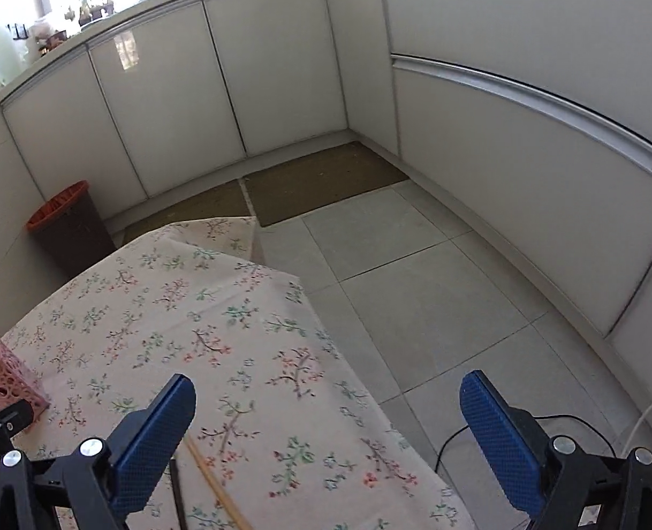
- the point at (214, 380) camera range: 11.5 in
- farther item, the wooden chopstick at (253, 528) vs the point at (145, 359): the point at (145, 359)
- camera depth of the point at (145, 448): 2.7 in
- closer one (the point at (575, 180), the point at (367, 343)): the point at (575, 180)
- the point at (246, 142) depth estimate: 44.2 in
- camera depth of the point at (231, 176): 47.4 in
- the point at (575, 180) → the wooden chopstick at (253, 528) length: 22.9 in
